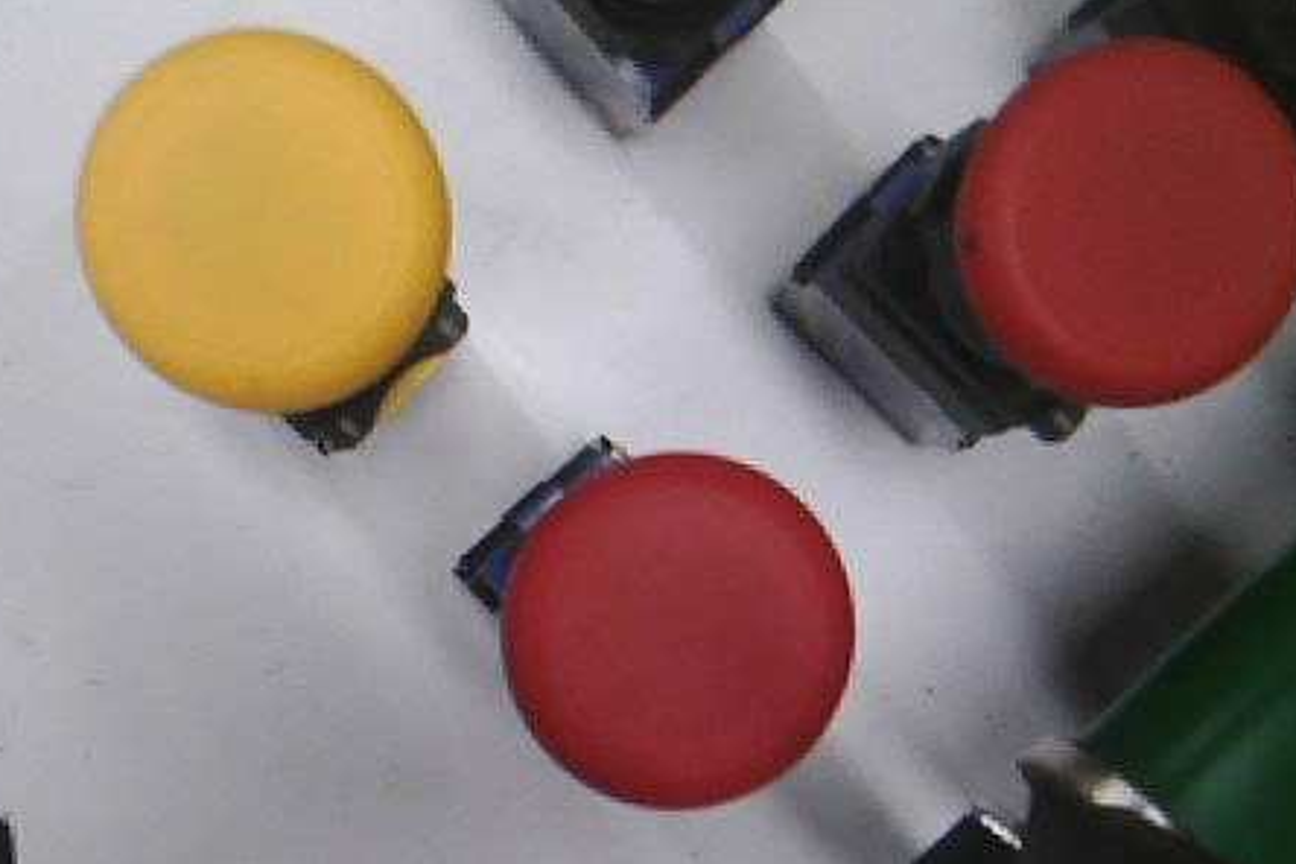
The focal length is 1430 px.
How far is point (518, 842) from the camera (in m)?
0.23
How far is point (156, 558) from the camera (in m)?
0.22
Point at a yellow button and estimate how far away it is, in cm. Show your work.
Pixel: (267, 205)
Endpoints: (264, 30), (264, 410)
Size in the image = 410 − 30 = 380 px
Actual size ≈ 3.8 cm
Distance from the camera = focal length × actual size / size in the image = 1430 × 3.8 / 380 = 14.3 cm
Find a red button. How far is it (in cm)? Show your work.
Pixel: (675, 605)
Endpoints: (677, 453), (677, 807)
Size in the image = 807 − 453 = 354 px
Actual size ≈ 3.8 cm
Distance from the camera = focal length × actual size / size in the image = 1430 × 3.8 / 354 = 15.4 cm
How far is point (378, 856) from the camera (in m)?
0.23
